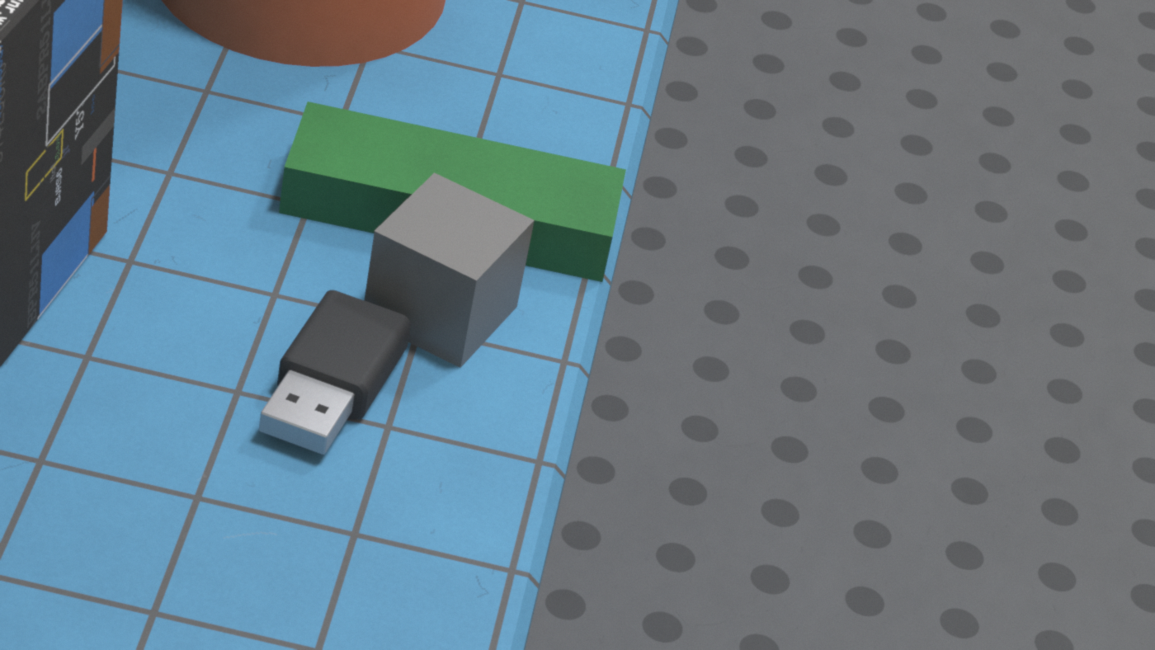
Question: Camera-to-plug seen at <333, 369> range?
Answer: The camera depth at the plug seen at <333, 369> is 47.2 centimetres.

Question: Farther one, the spot at pixel <653, 523> or the block seen at <450, 266>?
Answer: In terms of distance to the camera, between the spot at pixel <653, 523> and the block seen at <450, 266> the larger belongs to the spot at pixel <653, 523>.

Question: the depth at the spot at pixel <473, 371>?
Answer: The camera's distance to the spot at pixel <473, 371> comes out to 49.0 centimetres.

Question: What is the depth value of the spot at pixel <448, 179>?
Answer: The camera sees the spot at pixel <448, 179> at a depth of 51.1 centimetres.

Question: Find the depth of the spot at pixel <974, 543>.
Answer: The z-distance from the camera to the spot at pixel <974, 543> is 168.9 centimetres.

